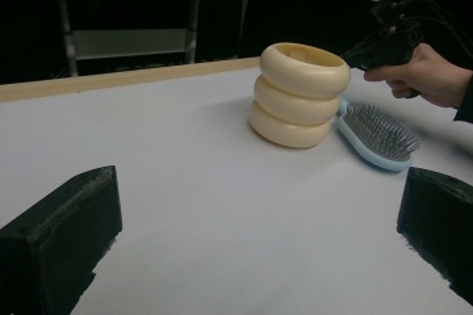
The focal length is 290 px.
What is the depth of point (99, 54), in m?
1.545
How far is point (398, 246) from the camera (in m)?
0.247
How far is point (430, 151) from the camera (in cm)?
40.1
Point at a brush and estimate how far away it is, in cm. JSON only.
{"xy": [384, 141], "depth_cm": 34.1}
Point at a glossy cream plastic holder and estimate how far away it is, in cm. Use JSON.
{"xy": [302, 82], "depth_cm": 28.8}
